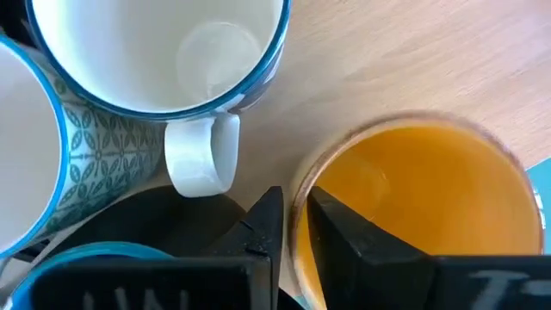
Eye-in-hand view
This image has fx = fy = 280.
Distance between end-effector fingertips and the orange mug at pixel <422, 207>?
The gap is 8.1 centimetres.

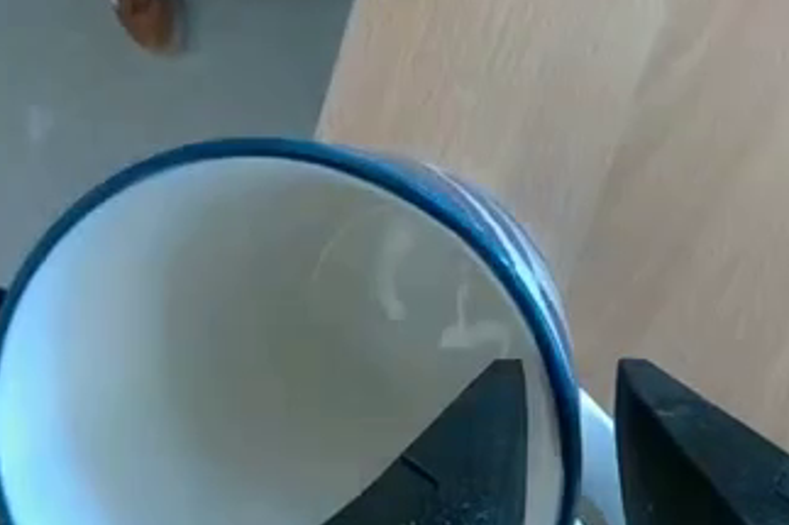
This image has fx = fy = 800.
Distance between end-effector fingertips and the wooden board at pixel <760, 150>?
The gap is 12.0 centimetres.

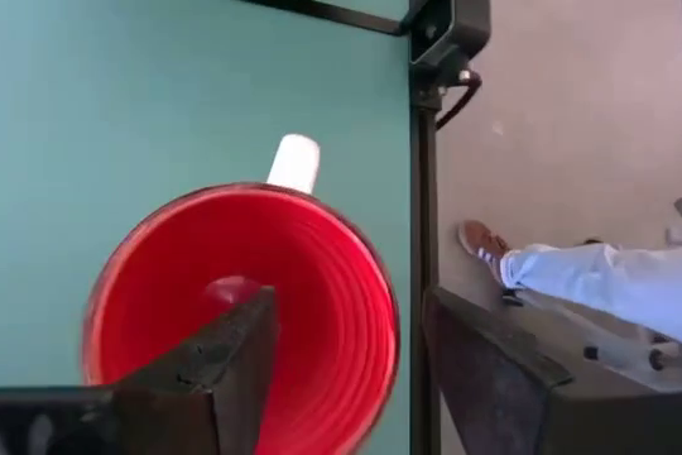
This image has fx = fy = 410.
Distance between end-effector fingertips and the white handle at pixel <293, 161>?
The gap is 14.2 centimetres.

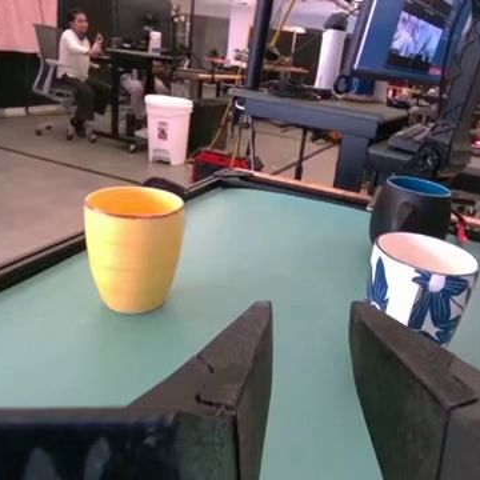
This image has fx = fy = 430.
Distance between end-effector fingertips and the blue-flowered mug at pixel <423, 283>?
The gap is 22.4 centimetres.

